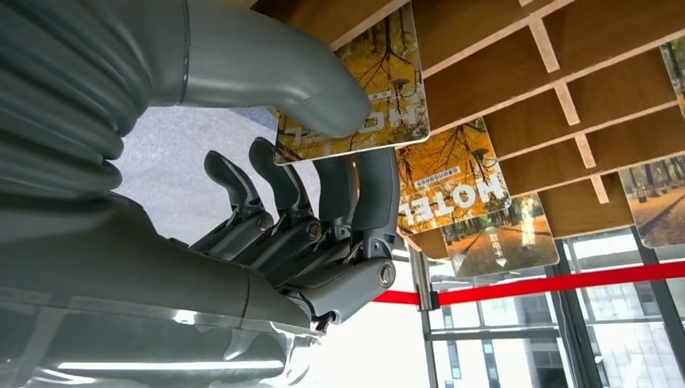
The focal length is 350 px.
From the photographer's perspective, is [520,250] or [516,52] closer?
[516,52]

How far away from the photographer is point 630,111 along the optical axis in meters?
0.124

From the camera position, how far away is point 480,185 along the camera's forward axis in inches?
6.34

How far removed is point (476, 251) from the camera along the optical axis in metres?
0.198

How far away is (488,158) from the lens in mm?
158

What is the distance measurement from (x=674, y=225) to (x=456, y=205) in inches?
3.53

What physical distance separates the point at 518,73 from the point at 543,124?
0.027 meters

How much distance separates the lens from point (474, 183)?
162 mm

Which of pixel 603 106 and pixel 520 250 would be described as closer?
pixel 603 106

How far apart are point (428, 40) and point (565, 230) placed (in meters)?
0.120

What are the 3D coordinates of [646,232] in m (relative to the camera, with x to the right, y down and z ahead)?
(0.136, 0.015, 0.153)

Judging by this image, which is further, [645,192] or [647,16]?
[645,192]

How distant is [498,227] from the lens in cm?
18.9

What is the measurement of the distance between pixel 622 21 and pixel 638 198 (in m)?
0.083

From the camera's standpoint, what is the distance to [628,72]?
0.125m

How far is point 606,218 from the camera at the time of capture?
166 mm

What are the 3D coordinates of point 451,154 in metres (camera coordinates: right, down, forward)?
(0.053, -0.021, 0.167)

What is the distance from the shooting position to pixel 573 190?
175mm

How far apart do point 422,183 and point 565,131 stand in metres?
0.065

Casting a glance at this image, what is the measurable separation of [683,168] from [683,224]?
0.024 m

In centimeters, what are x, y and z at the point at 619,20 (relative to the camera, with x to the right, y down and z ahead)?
(8.8, -5.6, 10.8)
